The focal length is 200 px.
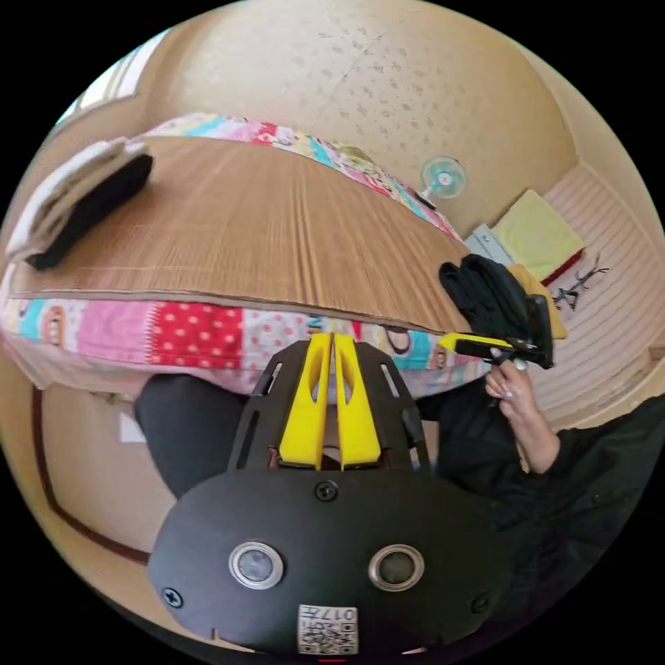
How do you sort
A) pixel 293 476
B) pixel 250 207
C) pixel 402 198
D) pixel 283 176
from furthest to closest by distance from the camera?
1. pixel 402 198
2. pixel 283 176
3. pixel 250 207
4. pixel 293 476

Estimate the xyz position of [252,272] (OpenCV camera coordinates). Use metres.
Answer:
(-0.128, -0.104, 0.276)

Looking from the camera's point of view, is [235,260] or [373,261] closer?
[235,260]

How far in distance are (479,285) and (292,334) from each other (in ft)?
2.071

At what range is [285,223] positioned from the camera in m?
0.365

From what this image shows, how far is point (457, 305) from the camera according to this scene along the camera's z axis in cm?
58.6

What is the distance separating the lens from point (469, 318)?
1.915ft

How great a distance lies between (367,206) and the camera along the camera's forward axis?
0.667 m

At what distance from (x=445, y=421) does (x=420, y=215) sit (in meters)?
1.235

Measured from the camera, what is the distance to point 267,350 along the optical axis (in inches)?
10.13

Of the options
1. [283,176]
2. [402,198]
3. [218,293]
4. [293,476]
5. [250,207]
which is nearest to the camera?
[293,476]

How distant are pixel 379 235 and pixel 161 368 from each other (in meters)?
0.620

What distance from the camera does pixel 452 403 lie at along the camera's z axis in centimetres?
55.9

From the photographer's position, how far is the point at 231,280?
25.5 centimetres

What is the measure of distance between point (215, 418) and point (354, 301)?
0.916 ft

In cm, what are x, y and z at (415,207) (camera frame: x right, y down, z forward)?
(56.4, -93.4, 112.7)

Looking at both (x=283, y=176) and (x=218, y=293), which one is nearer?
(x=218, y=293)

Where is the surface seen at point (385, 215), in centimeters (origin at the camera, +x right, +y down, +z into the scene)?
(21.4, -53.3, 72.1)

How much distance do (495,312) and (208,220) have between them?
81.7 cm

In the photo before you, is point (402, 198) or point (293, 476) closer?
point (293, 476)

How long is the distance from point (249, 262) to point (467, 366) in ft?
2.082

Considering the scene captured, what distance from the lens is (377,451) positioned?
0.062 metres

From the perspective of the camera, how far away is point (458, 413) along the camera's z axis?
20.01 inches
